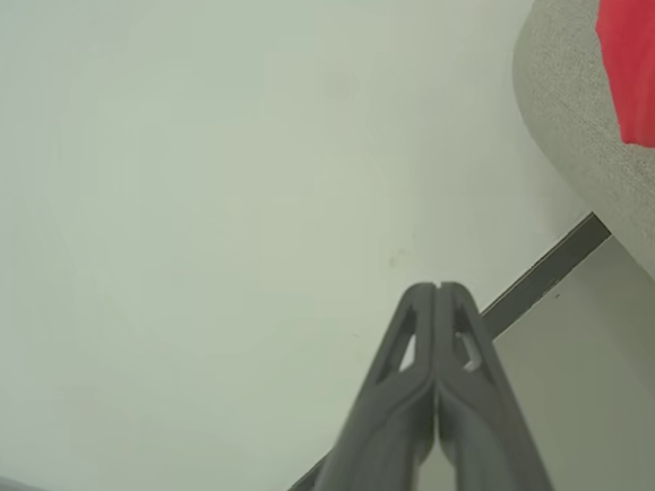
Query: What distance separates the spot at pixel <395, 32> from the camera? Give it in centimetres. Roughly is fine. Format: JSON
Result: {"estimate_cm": 56}
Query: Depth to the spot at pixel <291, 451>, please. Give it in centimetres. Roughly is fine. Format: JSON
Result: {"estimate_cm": 89}
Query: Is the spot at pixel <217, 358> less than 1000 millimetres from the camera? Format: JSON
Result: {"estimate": true}
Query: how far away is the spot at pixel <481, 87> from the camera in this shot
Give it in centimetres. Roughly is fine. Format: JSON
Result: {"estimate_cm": 59}
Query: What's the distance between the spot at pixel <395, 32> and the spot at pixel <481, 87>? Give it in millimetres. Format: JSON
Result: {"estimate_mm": 107}
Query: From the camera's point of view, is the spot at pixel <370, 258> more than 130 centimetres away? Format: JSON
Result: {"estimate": false}
